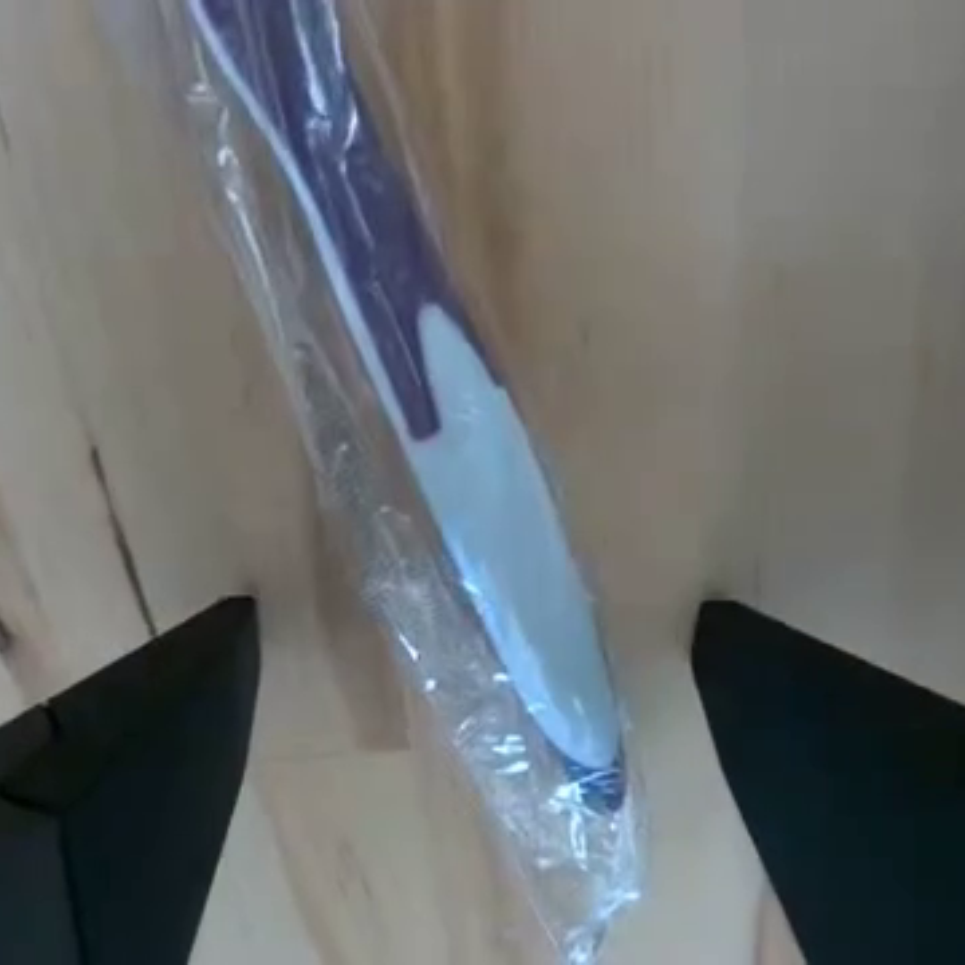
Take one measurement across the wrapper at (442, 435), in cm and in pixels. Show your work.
Actual size ≈ 2.1 cm
Endpoints: (320, 491), (511, 405)
Size in the image = √((511 - 320)² + (491 - 405)²) = 209 px
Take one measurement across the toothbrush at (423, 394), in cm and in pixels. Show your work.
Actual size ≈ 1.1 cm
Endpoints: (386, 412), (488, 364)
Size in the image = √((488 - 386)² + (412 - 364)²) = 113 px
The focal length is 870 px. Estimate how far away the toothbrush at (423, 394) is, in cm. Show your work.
Distance = focal length · actual size / size in the image = 870 · 1.1 / 113 = 8.5 cm
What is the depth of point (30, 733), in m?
0.069
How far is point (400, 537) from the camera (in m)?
0.091
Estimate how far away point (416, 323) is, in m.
0.081
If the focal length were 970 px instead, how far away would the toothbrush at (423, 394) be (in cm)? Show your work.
Distance = focal length · actual size / size in the image = 970 · 1.1 / 113 = 9.4 cm
